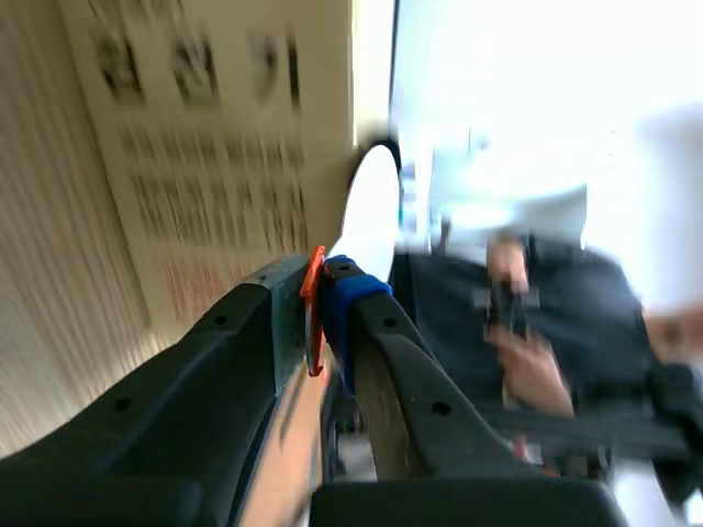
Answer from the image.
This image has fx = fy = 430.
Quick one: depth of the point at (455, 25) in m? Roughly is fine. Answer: It's about 1.7 m away.
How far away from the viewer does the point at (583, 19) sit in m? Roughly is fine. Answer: The depth is 1.6 m.
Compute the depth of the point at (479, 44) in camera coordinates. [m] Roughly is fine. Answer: Looks like 1.8 m.
